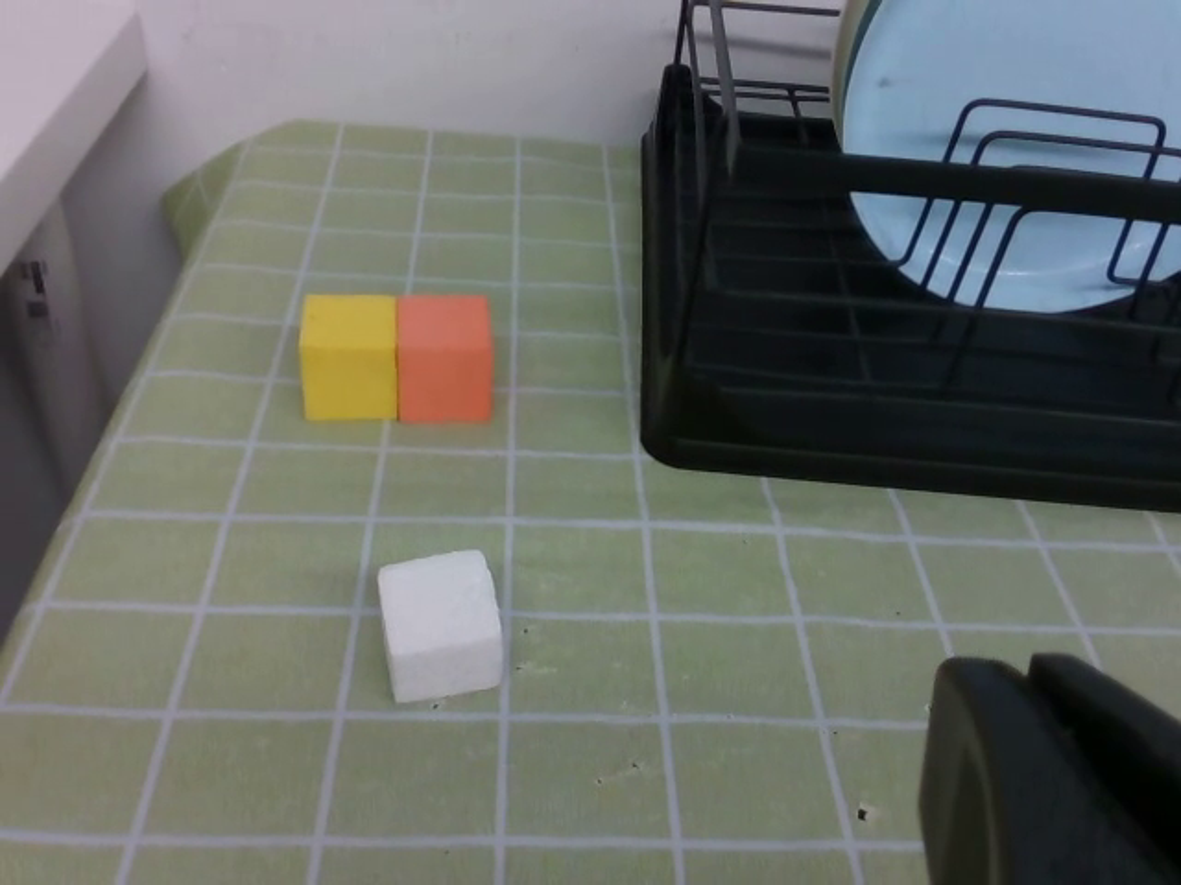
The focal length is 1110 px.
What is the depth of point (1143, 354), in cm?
49.5
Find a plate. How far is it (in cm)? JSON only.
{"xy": [929, 56], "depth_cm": 47.8}
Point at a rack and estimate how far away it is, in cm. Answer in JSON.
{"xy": [801, 360], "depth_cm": 47.8}
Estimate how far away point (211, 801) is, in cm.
31.7
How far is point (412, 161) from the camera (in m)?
0.631
